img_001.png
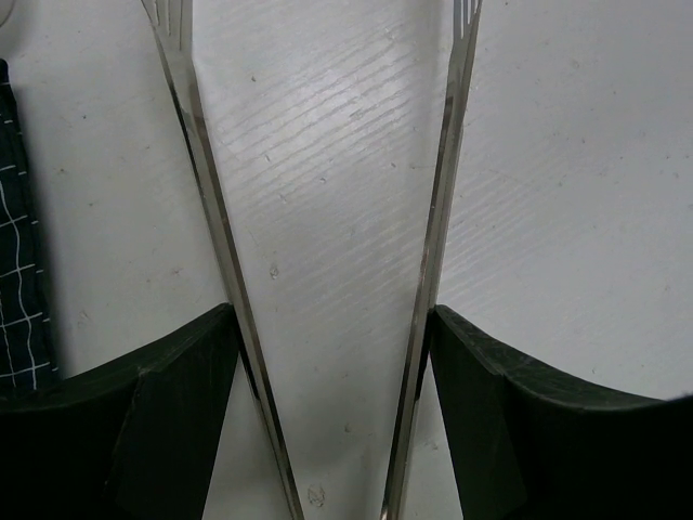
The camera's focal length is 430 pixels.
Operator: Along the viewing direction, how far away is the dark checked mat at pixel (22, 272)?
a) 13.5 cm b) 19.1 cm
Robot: a)
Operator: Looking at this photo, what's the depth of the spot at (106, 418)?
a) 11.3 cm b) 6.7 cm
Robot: b)
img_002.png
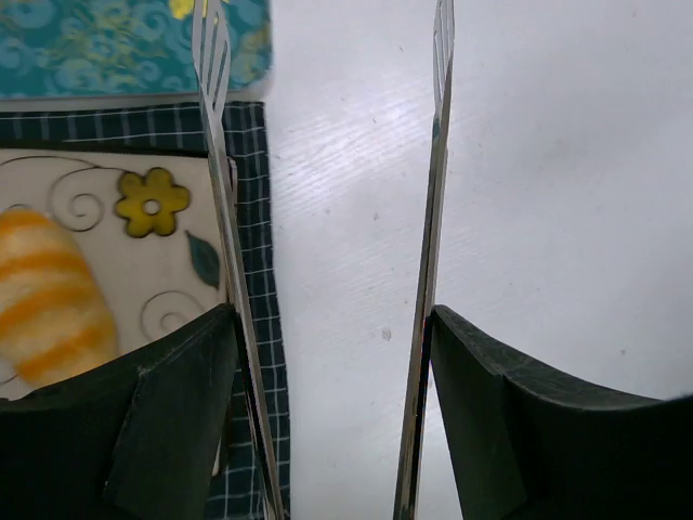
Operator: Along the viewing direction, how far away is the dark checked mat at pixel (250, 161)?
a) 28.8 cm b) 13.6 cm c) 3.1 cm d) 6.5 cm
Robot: a)
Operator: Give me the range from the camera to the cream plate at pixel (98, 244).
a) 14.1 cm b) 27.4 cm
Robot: b)
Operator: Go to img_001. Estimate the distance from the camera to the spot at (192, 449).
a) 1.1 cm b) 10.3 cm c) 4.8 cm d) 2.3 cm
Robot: b)
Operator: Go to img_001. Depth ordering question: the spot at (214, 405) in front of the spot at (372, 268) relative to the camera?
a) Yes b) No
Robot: a)
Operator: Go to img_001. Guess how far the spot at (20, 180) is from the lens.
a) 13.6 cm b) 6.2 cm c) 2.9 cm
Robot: a)
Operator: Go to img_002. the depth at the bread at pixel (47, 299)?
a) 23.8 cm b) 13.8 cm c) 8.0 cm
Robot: a)
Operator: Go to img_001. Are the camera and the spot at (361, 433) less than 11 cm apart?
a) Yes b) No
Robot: b)
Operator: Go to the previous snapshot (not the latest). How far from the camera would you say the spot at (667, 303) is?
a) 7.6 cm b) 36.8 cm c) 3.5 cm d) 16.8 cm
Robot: d)
